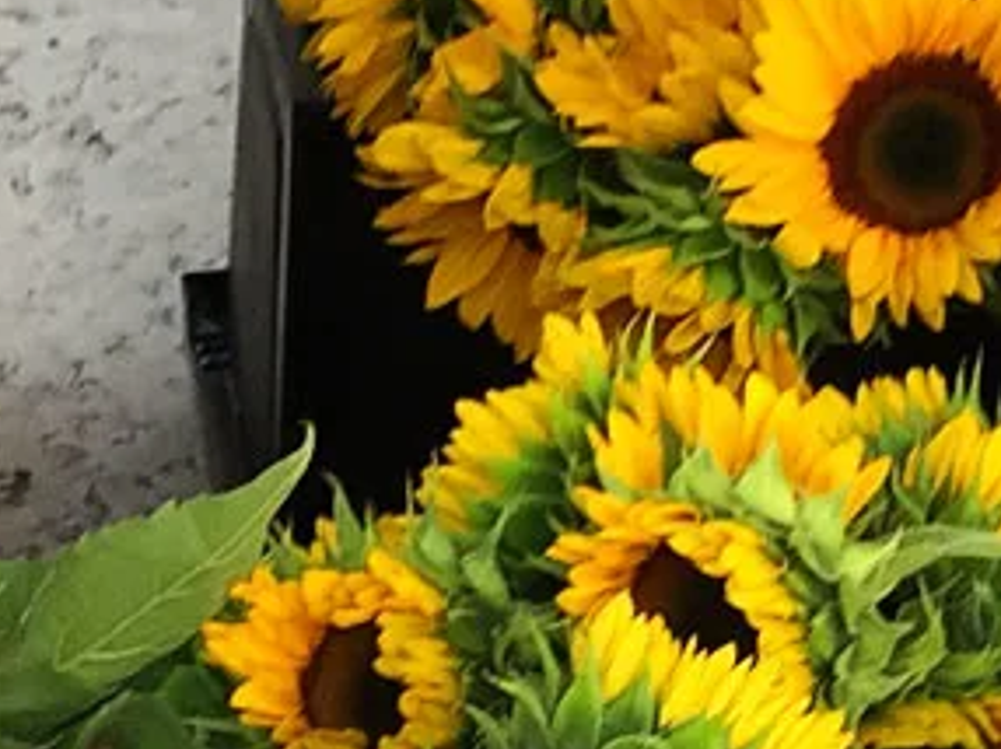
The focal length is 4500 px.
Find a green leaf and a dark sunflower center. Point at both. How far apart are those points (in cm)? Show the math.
Green leaf: at (110, 600), depth: about 142.0 cm
Dark sunflower center: at (918, 145), depth: about 164.2 cm
Offset in the image plane: about 34.0 cm
Depth offset = 164.2 - 142.0 = 22.2 cm
Total distance = sqrt(offset in the image plane^2 + depth offset^2) = sqrt(34.0^2 + 22.2^2) = 40.6 cm
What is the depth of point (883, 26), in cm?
161.9
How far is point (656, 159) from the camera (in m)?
1.68
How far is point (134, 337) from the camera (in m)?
2.38
